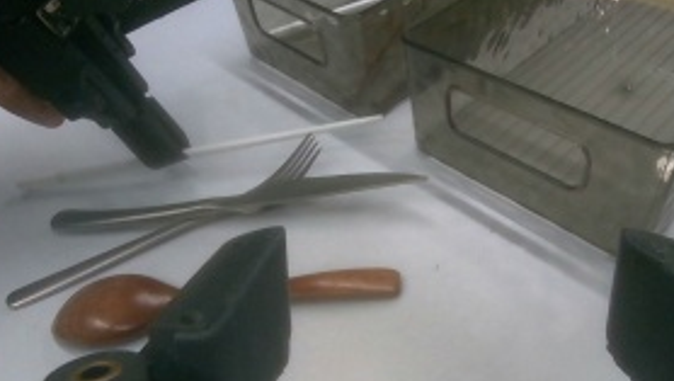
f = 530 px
Need depth of the surface at x=665, y=129 from the camera.
A: 761 millimeters
B: 300 millimeters
C: 478 millimeters
D: 1211 millimeters

B: 300 millimeters

I want to know how far the surface at x=643, y=144 is from the camera.
A: 197 millimeters
B: 103 millimeters

A: 197 millimeters

Camera distance of the surface at x=309, y=277?
A: 126 millimeters
B: 559 millimeters
C: 60 millimeters
D: 265 millimeters

D: 265 millimeters

Need depth of the surface at x=488, y=328 from the camera.
A: 235 millimeters
B: 447 millimeters

A: 235 millimeters

please estimate depth for the surface at x=541, y=239
A: 265 millimeters
B: 174 millimeters
C: 405 millimeters

A: 265 millimeters

